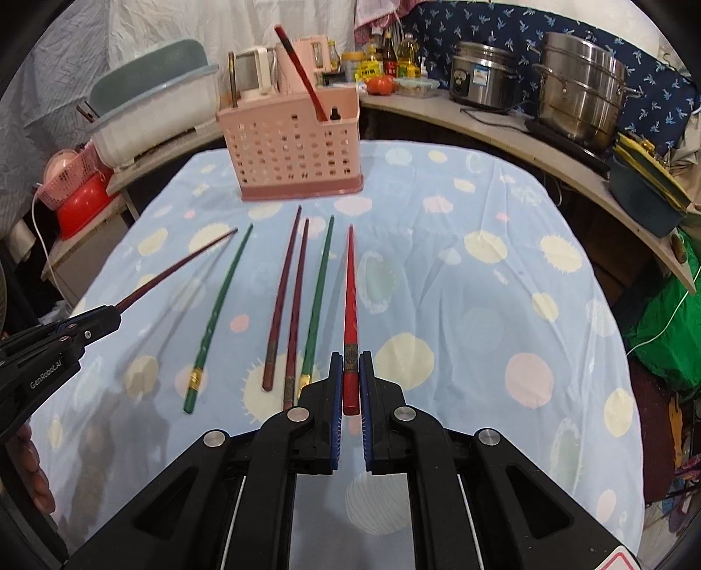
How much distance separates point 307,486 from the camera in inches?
5.66

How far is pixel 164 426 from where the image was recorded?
16.4 centimetres

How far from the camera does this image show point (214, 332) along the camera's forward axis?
0.226 metres

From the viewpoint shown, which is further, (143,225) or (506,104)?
(506,104)

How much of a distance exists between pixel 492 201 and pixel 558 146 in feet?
1.638

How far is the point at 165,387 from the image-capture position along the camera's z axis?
0.613ft

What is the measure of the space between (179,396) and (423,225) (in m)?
0.307

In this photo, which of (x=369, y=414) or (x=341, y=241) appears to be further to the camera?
(x=341, y=241)

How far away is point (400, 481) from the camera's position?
0.143m

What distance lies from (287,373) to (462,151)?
18.56 inches

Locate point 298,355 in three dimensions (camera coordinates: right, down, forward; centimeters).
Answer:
(-4.3, 4.8, 21.0)

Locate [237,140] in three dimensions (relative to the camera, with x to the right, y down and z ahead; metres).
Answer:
(-0.157, -0.211, 0.303)

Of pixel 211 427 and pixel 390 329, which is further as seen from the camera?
pixel 390 329

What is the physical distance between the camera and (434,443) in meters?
0.060

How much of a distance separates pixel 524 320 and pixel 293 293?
216mm

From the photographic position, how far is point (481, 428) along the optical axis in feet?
0.528

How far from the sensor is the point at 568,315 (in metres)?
0.207
